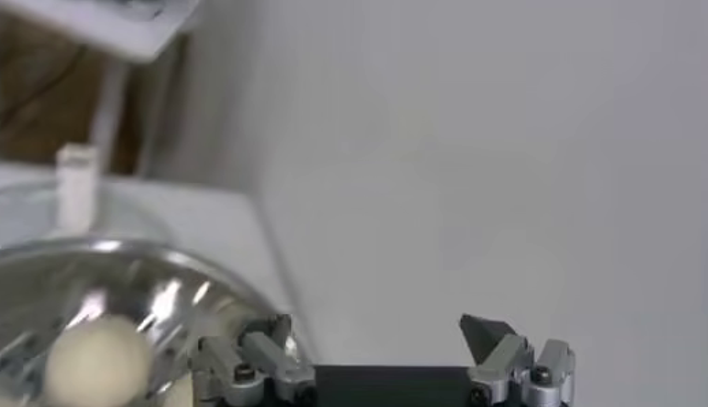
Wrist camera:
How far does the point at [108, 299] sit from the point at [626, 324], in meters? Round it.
0.44
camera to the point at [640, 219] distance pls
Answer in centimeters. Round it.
34
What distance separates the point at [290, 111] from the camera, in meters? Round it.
0.86
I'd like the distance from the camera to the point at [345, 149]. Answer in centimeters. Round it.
71
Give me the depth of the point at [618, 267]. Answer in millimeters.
352
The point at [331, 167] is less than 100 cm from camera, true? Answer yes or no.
yes
